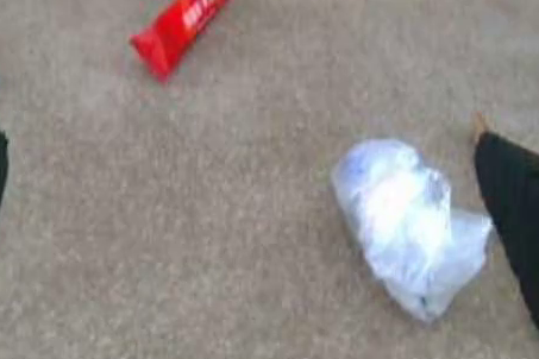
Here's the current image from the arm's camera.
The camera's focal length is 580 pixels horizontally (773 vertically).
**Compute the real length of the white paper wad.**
5.0 inches.

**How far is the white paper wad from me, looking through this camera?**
16.0 inches.

